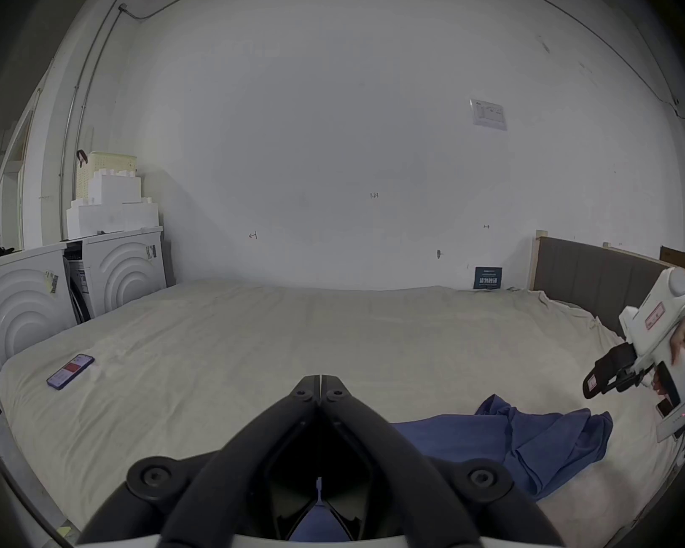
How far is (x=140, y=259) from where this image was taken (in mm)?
972

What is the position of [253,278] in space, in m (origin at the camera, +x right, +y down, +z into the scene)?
(-0.494, 0.027, 1.262)

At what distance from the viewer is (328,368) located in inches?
20.12

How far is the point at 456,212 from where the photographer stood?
43.57 inches

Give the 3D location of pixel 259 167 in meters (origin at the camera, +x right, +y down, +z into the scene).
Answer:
(-0.430, -0.564, 1.131)

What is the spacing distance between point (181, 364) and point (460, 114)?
1.556m

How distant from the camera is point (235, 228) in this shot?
1.213 m

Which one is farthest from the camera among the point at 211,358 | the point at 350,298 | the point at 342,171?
the point at 342,171

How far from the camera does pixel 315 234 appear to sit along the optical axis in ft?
3.892

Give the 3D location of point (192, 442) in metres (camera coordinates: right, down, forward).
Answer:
(-0.231, 0.272, 0.265)

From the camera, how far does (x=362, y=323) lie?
74.8cm

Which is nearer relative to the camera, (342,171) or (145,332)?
(145,332)

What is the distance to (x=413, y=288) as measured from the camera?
3.879 feet

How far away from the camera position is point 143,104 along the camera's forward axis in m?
1.040

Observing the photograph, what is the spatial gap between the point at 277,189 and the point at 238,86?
0.717 metres

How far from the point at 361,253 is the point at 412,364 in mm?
736

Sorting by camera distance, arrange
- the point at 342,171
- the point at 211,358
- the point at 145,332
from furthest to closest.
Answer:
the point at 342,171
the point at 145,332
the point at 211,358

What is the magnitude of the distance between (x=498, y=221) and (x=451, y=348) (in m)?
0.876

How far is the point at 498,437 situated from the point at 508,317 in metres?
0.575

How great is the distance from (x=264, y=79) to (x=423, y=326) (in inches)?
57.45

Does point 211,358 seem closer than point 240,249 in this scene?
Yes

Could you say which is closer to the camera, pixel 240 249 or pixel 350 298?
pixel 350 298

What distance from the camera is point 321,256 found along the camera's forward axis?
120.7 cm
